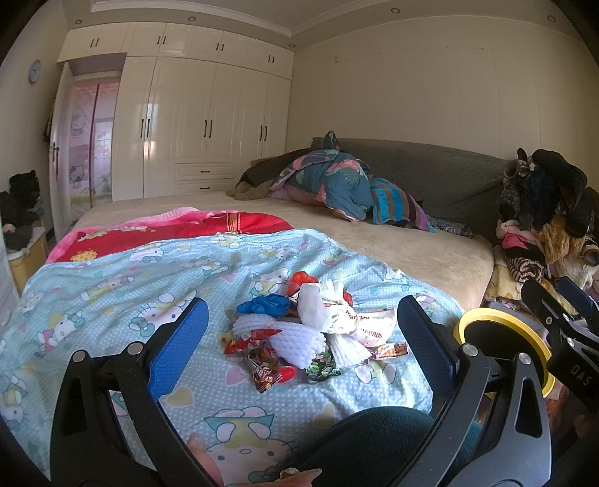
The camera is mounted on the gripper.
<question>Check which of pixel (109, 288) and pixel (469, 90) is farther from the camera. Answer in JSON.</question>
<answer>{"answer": "pixel (469, 90)"}</answer>
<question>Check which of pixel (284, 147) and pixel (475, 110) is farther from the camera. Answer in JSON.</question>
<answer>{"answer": "pixel (284, 147)"}</answer>
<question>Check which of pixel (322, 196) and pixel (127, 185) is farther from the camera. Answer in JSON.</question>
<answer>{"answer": "pixel (127, 185)"}</answer>
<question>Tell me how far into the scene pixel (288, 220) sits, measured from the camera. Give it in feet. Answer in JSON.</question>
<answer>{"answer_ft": 3.8}</answer>
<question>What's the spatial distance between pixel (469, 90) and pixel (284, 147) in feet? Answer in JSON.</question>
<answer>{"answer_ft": 8.4}</answer>
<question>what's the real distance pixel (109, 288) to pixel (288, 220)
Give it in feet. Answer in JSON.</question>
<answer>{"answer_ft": 3.0}</answer>
